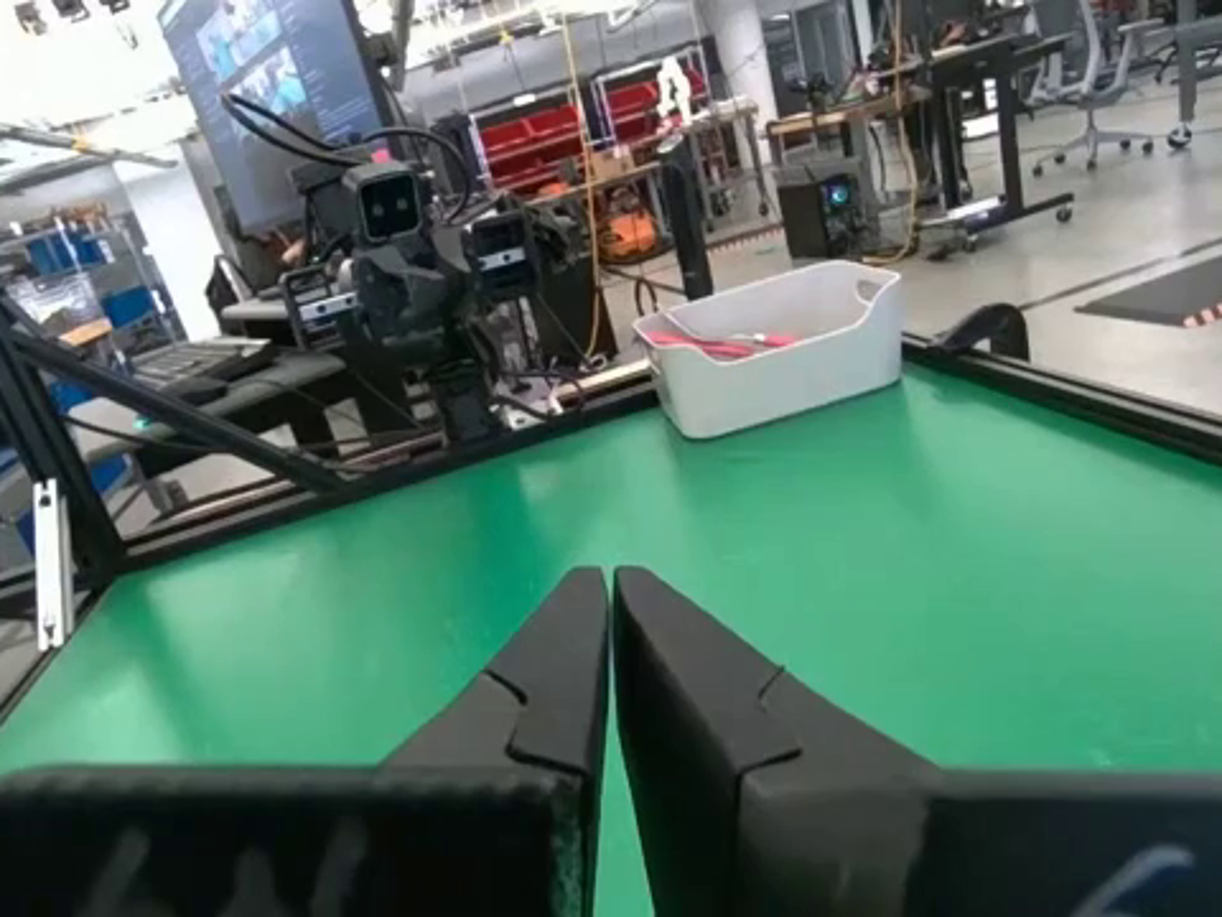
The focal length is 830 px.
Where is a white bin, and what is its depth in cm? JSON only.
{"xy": [833, 304], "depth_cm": 74.4}
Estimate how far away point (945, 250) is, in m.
4.36
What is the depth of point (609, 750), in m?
0.34
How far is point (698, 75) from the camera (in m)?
4.52
